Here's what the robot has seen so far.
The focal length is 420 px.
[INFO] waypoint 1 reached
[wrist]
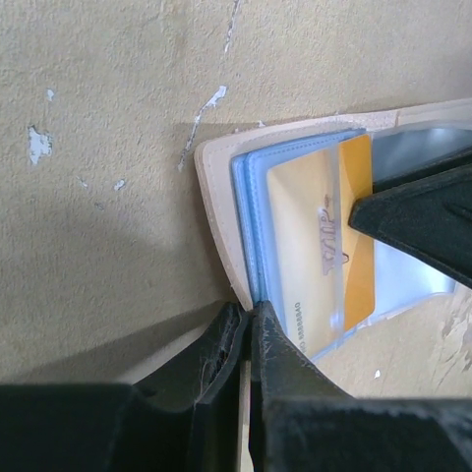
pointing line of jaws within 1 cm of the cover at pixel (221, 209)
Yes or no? no
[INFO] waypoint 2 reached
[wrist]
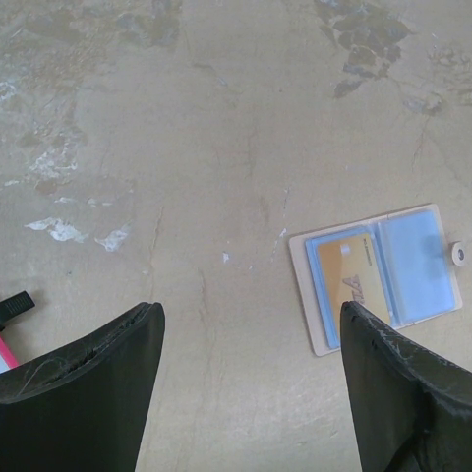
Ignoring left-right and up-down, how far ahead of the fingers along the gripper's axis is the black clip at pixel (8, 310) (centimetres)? 6.7
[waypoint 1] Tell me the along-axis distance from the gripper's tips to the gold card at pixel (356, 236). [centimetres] 4.2
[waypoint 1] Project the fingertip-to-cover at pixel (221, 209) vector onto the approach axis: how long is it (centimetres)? 1.7
